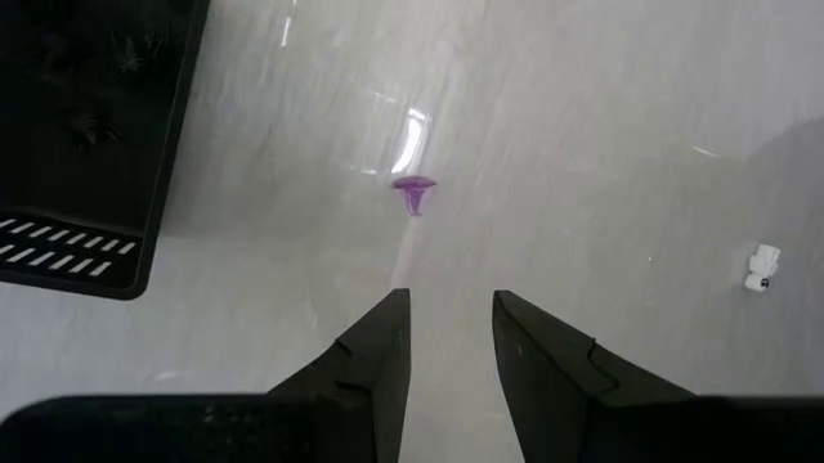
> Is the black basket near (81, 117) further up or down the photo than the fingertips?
up
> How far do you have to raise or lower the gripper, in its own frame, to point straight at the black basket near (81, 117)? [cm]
up: 4.2 centimeters
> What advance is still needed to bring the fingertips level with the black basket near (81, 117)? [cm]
approx. 10.3 centimeters
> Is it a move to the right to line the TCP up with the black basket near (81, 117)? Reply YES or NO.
NO
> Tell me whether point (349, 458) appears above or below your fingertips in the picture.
below
